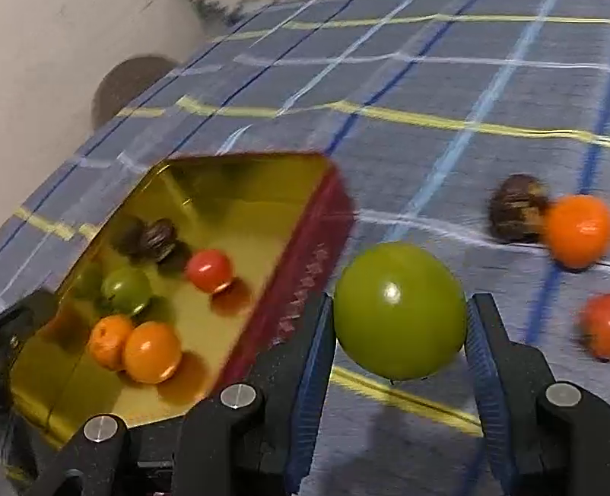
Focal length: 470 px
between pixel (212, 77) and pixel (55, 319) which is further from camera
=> Pixel (212, 77)
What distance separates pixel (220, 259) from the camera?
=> 30.7 centimeters
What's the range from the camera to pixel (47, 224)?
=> 51.1 centimeters
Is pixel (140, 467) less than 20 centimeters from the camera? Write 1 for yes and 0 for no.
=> 1
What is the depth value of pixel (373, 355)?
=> 11.3 centimeters
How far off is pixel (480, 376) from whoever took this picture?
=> 9.6 centimeters
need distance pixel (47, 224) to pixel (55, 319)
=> 25.2 centimeters
